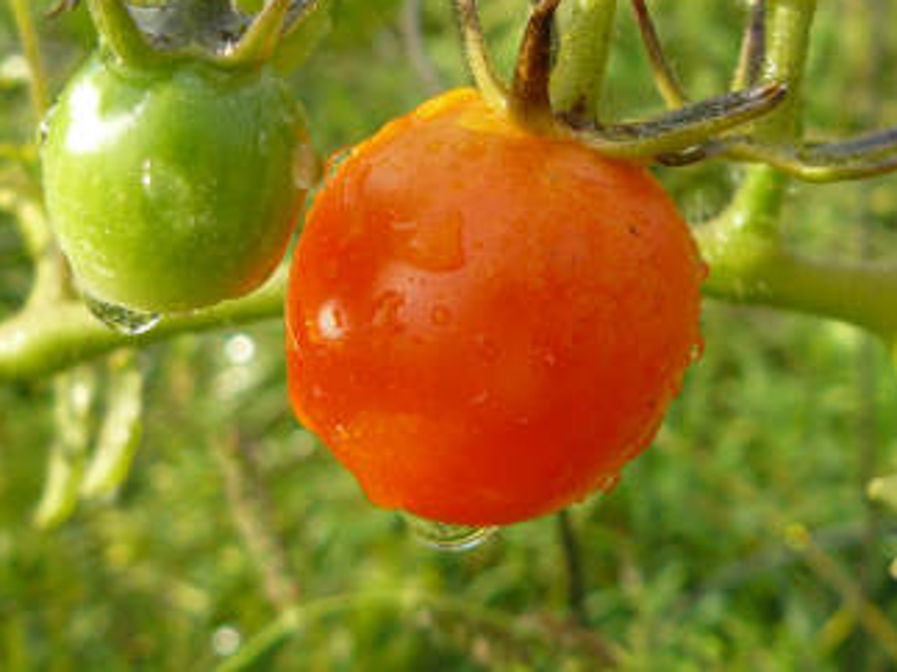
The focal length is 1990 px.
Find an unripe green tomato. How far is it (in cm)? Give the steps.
Pixel: (173, 181)
Edge pixels: (48, 212), (309, 145)
Size in pixels = √((309 - 48)² + (212 - 145)²) = 269 px
Real size ≈ 1.8 cm
Depth = focal length · real size / size in pixels = 1990 · 1.8 / 269 = 13.3 cm
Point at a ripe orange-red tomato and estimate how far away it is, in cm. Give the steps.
Pixel: (487, 317)
Edge pixels: (381, 501), (581, 145)
Size in pixels = √((581 - 381)² + (501 - 145)²) = 408 px
Real size ≈ 2.8 cm
Depth = focal length · real size / size in pixels = 1990 · 2.8 / 408 = 13.7 cm
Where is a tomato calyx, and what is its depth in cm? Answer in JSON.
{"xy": [684, 115], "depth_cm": 13.4}
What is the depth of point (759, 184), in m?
0.166
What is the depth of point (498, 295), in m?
0.131
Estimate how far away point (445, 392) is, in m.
0.133
